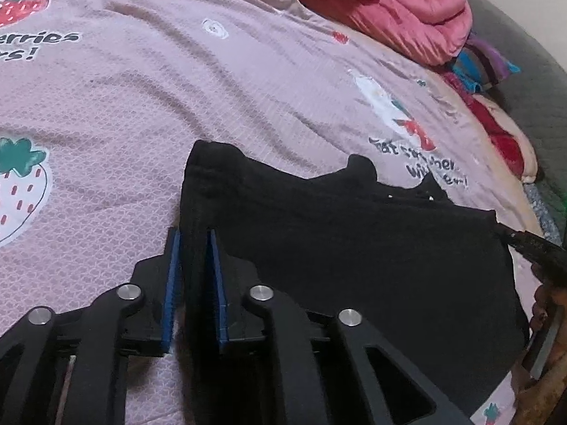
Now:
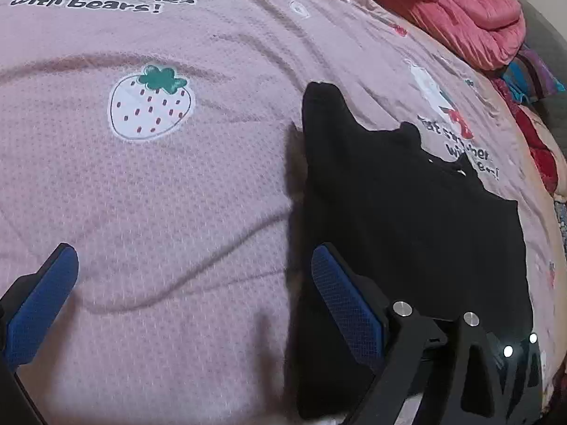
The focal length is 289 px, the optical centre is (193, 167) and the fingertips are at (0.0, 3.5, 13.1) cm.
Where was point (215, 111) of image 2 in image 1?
[76, 196]
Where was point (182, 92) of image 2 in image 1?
[38, 171]
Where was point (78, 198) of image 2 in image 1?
out of view
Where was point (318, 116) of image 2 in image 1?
[203, 193]
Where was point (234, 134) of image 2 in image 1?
[99, 229]
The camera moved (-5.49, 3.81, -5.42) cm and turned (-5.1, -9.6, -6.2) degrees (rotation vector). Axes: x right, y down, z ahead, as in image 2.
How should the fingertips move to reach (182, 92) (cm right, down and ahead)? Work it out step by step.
Match in image 1: (38, 171)
Lens distortion: too large to triangulate
Depth ≈ 21.4 cm
Right of the camera = (x - centre x) × depth / focal length = (182 - 193) × 21.4 / 289 = -0.8 cm
Down from the camera = (y - centre y) × depth / focal length = (92 - 167) × 21.4 / 289 = -5.6 cm
Offset = (right, down, depth) - fingertips = (-0.8, -5.6, 21.4) - (0.0, 3.5, 13.1) = (-0.8, -9.1, 8.3) cm
Would the fingertips close on that exact spot? no
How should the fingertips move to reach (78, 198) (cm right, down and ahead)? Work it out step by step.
Match in image 1: out of view, so can't triangulate
Depth ≈ 15.5 cm
Right of the camera ≈ -6.5 cm
Down from the camera ≈ 1.7 cm
Offset = (right, down, depth) - fingertips = (-6.5, 1.7, 15.5) - (0.0, 3.5, 13.1) = (-6.5, -1.8, 2.4) cm
Would the fingertips close on that exact spot? no
